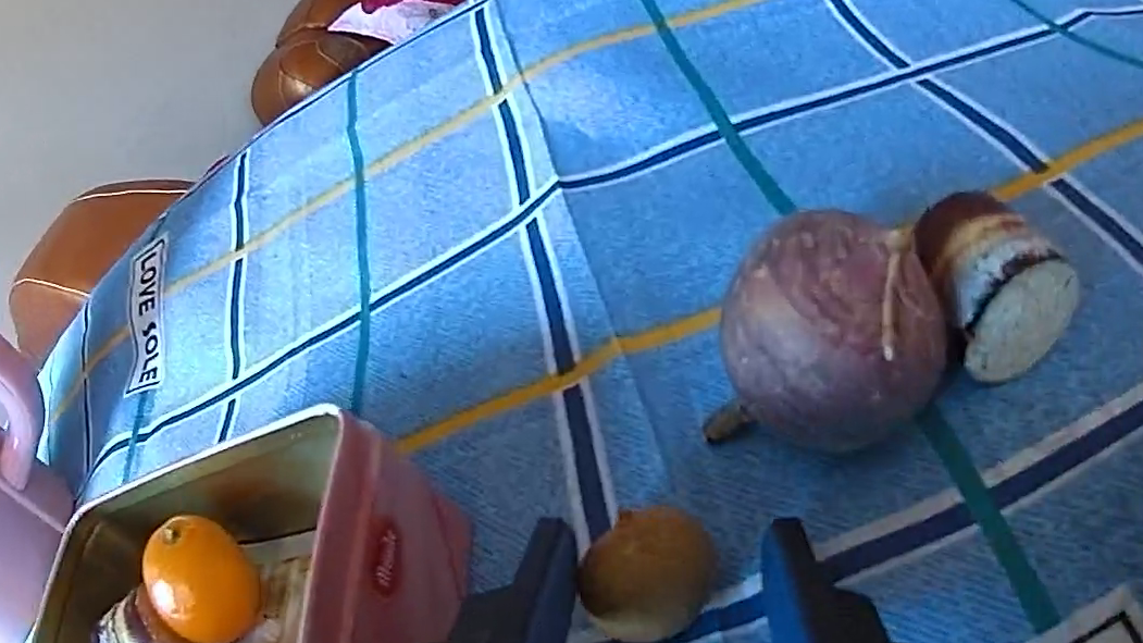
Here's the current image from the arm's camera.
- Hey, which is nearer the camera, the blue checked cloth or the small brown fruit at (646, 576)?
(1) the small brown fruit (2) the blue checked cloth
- (1) the small brown fruit
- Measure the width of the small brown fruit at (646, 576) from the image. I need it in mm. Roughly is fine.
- 27 mm
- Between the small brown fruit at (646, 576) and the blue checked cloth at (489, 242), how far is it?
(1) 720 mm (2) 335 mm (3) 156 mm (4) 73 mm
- (3) 156 mm
